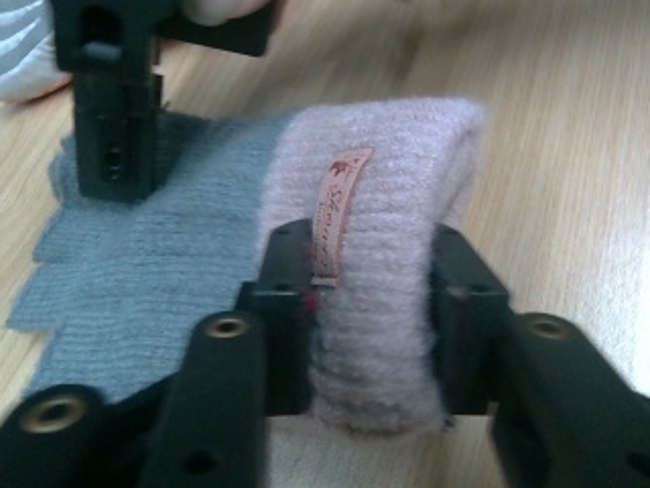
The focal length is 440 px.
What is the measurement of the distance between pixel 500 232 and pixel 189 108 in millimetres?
146

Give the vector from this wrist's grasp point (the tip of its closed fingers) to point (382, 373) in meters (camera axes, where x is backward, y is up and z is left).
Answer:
(0.033, -0.016, -0.002)

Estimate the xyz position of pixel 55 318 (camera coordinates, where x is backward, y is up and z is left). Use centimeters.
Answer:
(-14.0, -2.4, 8.7)

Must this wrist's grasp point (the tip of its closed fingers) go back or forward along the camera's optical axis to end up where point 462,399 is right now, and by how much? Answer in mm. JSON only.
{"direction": "back", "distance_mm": 38}

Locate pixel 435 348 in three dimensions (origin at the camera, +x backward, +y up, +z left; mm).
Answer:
(-81, -19, -20)

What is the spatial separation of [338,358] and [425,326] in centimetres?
1.7

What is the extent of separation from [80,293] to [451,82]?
0.469ft

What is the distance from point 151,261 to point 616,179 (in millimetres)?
132

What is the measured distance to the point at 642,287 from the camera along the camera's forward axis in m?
0.104

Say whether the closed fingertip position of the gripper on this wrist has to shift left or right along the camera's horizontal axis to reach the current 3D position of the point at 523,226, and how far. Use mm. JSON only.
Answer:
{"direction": "right", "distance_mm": 46}

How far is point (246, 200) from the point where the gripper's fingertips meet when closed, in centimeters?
4.1

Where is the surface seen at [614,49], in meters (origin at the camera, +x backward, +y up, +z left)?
(-0.139, 0.061, -0.091)

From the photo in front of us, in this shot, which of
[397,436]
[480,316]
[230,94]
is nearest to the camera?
[480,316]

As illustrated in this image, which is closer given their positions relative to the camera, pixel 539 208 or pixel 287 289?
pixel 287 289

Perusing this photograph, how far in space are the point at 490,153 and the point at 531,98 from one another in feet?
0.079

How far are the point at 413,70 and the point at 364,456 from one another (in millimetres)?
132

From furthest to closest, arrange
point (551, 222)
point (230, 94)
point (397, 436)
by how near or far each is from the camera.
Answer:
1. point (230, 94)
2. point (551, 222)
3. point (397, 436)

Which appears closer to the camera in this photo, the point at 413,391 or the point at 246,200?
the point at 413,391

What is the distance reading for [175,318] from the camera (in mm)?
115

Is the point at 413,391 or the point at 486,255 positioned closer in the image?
the point at 413,391

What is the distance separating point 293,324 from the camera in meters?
0.074

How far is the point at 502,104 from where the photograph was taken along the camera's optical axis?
0.468ft

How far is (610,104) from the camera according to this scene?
0.130 m

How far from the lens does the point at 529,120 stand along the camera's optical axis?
0.137 meters

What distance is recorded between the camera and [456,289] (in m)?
0.073

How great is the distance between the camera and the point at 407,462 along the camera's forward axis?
10.1 cm

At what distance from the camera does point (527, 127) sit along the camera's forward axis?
136 millimetres
